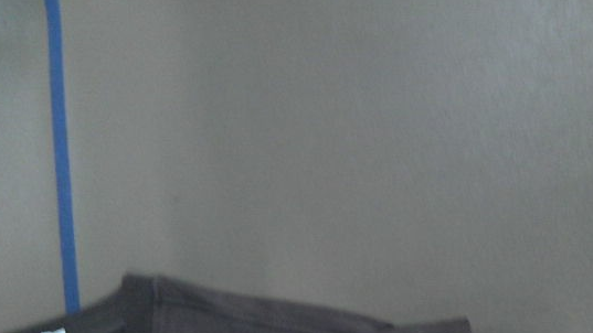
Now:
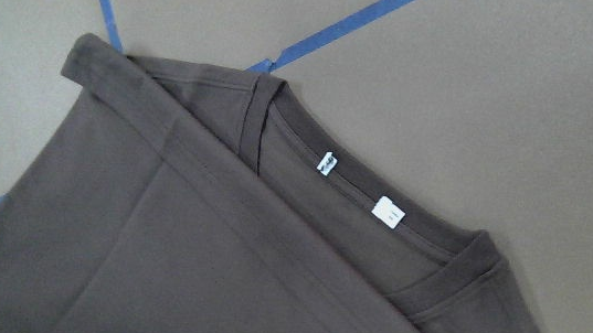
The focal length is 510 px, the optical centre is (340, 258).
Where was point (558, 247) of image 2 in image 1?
out of view
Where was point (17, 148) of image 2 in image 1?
out of view
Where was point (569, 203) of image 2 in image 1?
out of view
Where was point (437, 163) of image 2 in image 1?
out of view
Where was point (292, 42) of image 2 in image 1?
out of view
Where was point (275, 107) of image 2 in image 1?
out of view
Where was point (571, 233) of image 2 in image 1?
out of view
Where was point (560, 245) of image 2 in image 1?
out of view
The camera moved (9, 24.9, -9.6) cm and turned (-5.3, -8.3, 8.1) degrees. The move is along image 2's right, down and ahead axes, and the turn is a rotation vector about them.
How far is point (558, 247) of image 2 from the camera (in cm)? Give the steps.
Match in image 1: out of view, so can't triangulate
Depth by eye ≈ 28.4 cm
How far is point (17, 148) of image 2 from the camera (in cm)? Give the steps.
Match in image 1: out of view, so can't triangulate
Depth by eye ≈ 45.2 cm
